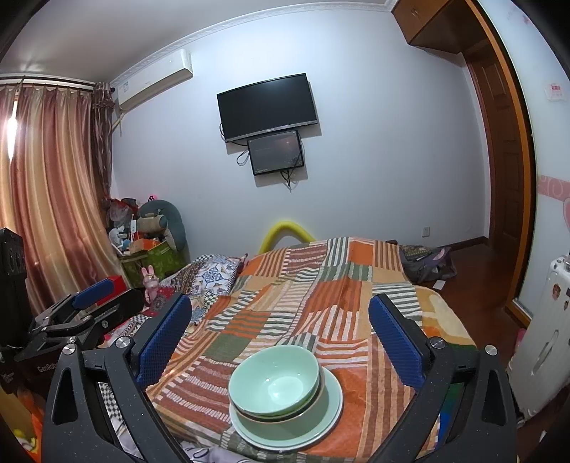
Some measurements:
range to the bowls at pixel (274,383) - 32cm
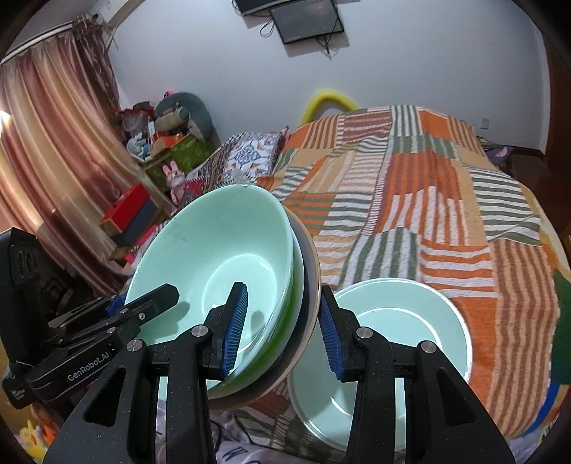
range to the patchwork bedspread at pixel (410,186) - 36cm
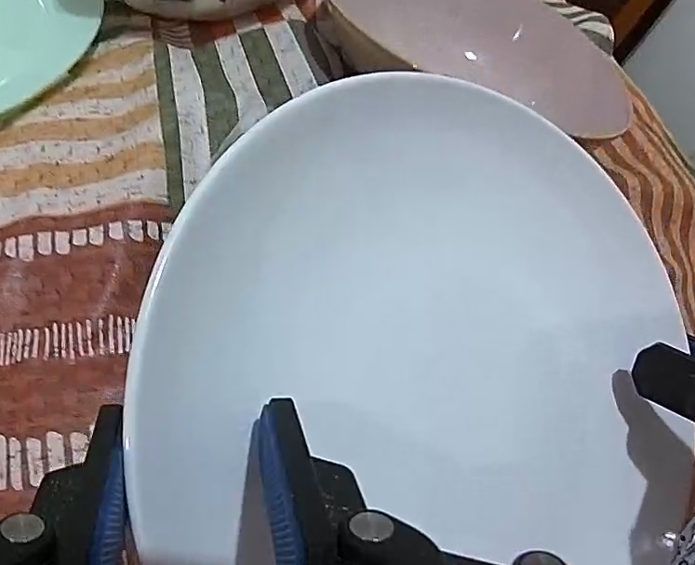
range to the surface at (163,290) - 11cm
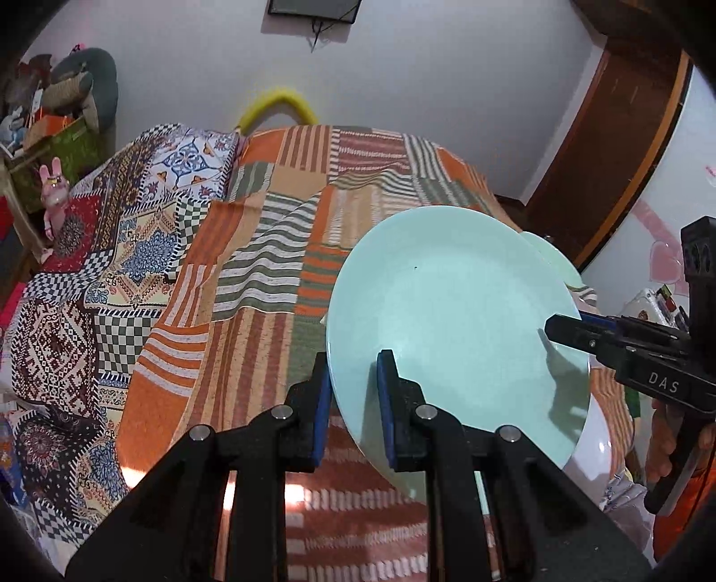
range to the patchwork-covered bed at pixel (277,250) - 35cm
